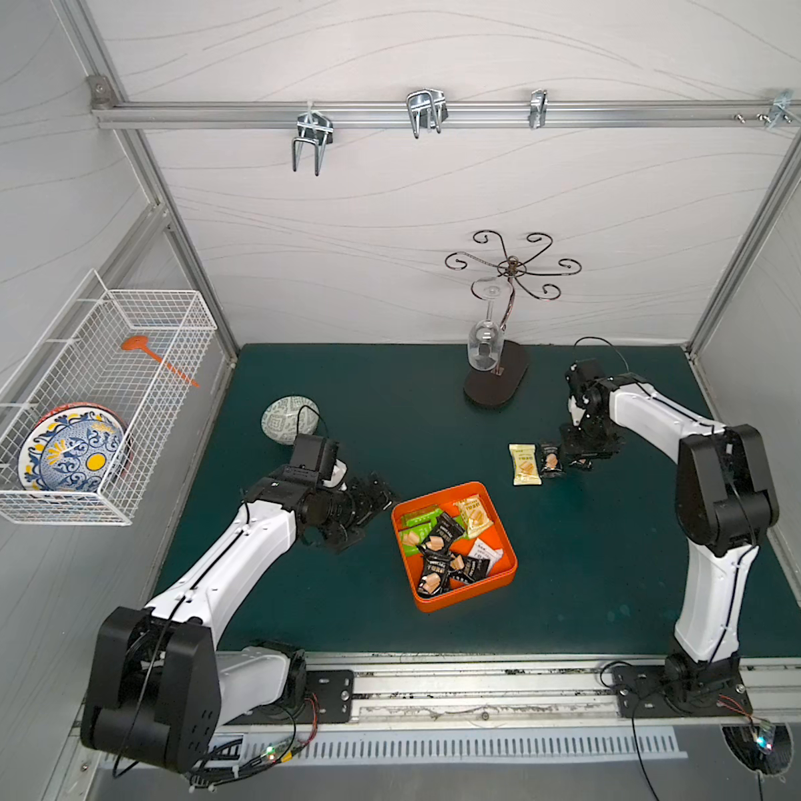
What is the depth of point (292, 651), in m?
0.66
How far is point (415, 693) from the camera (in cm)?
76.5
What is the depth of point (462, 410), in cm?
114.1
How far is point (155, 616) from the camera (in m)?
0.43
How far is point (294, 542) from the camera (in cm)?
60.1
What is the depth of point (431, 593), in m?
0.82
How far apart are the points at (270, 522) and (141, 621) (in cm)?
16.2
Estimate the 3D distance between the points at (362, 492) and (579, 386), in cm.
40.9
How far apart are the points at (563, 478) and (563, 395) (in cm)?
22.1
